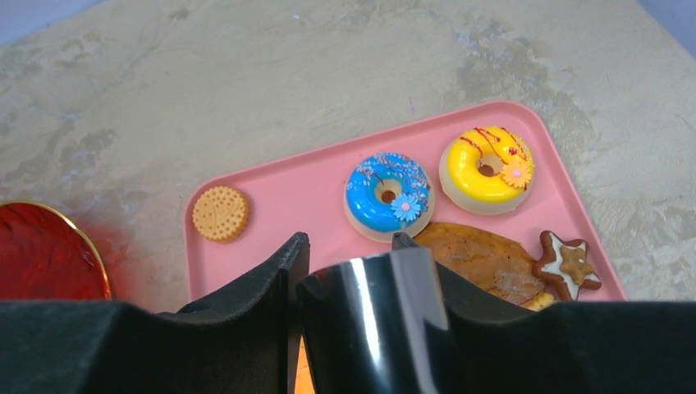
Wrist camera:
To keep clear of the yellow doughnut at (487, 162), should the operator jog the gripper to the left or right, as seen in the camera image?
a. left b. right
a.
To pan the camera from the yellow doughnut at (487, 162) toward the shiny metal cup at (380, 345), which way should it turn, left or right?
a. left b. right
a.
Suppose the round yellow biscuit at (221, 207) is pushed on its left side, camera view. Does it slide toward the shiny metal cup at (380, 345)?
a. yes b. no
a.
If the image gets a direction arrow showing which way the gripper must move to reach the round yellow biscuit at (221, 207), does it point left or right?
a. left b. right
a.
Assuming identical actual sizes, which would cover fewer pixels: the shiny metal cup at (380, 345) or the round yellow biscuit at (221, 207)?
a. the round yellow biscuit b. the shiny metal cup
a.
